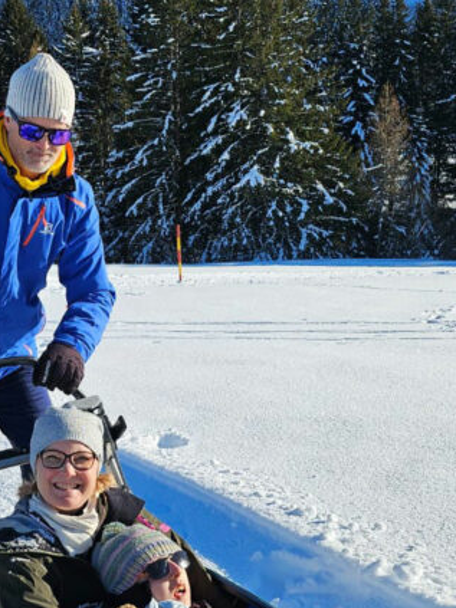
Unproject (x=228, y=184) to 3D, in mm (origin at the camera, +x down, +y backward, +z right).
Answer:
(-3821, -28499, -69)

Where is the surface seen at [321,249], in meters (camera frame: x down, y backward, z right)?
(-1.69, -28.27, 2.92)

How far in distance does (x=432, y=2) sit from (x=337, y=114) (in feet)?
40.3

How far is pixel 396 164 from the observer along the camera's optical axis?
102 ft

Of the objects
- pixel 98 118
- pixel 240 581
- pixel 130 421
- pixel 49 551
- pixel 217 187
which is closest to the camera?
pixel 49 551

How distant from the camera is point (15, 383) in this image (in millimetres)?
3068

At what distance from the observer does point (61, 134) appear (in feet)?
9.42

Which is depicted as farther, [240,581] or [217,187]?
[217,187]

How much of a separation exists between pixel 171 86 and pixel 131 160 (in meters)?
2.80

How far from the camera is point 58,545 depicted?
2469mm

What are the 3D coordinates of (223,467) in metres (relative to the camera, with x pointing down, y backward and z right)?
(1.04, -5.39, -0.03)

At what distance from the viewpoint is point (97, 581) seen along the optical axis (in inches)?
99.1

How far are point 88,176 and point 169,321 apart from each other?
2123cm

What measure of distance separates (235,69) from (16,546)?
27442mm

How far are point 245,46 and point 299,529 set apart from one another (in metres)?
25.8

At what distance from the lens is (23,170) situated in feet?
9.46

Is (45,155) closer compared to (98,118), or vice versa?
(45,155)

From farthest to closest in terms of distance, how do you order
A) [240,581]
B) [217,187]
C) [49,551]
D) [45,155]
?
1. [217,187]
2. [240,581]
3. [45,155]
4. [49,551]

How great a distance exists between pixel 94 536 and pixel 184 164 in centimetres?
2791

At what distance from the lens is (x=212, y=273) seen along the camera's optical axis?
20222 mm

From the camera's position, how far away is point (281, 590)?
3.88 meters

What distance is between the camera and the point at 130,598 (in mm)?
2498

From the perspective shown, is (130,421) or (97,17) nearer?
(130,421)
